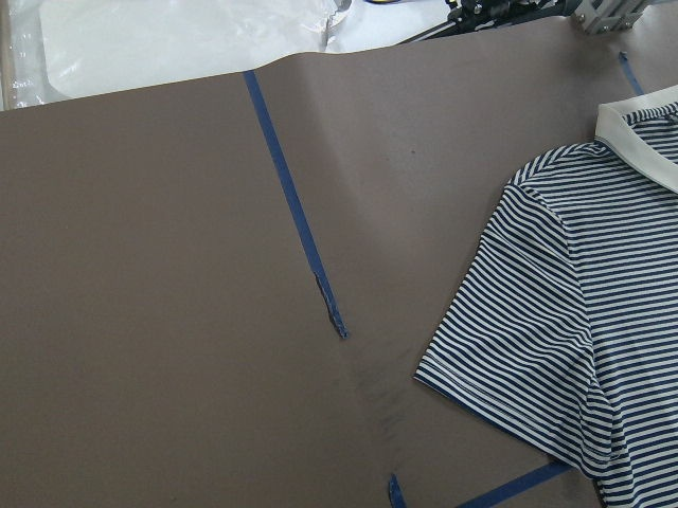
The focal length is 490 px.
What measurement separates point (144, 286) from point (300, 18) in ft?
1.330

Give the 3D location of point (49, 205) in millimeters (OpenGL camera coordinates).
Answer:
(-222, 39, -377)

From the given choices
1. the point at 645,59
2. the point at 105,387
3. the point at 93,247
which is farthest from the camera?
the point at 645,59

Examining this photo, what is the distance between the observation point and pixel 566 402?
0.400 meters

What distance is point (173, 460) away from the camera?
336 mm

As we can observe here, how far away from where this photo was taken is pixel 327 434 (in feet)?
1.178

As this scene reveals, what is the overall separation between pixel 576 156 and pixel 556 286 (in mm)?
141

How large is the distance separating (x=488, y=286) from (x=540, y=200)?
3.80 inches

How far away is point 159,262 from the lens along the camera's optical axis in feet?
1.239

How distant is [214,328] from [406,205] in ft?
0.630

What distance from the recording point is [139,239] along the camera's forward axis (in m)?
0.381

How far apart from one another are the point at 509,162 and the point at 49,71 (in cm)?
47.6

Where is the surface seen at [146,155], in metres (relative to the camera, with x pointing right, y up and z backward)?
(-0.158, 0.084, -0.404)

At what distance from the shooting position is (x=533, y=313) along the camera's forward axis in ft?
1.384

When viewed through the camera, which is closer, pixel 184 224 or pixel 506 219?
pixel 184 224

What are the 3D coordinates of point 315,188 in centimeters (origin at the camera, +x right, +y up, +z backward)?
(-2.1, 5.8, -42.1)

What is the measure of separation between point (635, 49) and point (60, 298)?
62.3 cm

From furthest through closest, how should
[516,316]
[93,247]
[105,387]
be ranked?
[516,316]
[93,247]
[105,387]

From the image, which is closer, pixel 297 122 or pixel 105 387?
pixel 105 387

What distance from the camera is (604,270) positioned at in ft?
1.463

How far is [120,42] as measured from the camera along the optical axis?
0.540 m

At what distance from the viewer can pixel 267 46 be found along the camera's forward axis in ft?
1.911

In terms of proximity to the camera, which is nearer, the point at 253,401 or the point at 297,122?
the point at 253,401
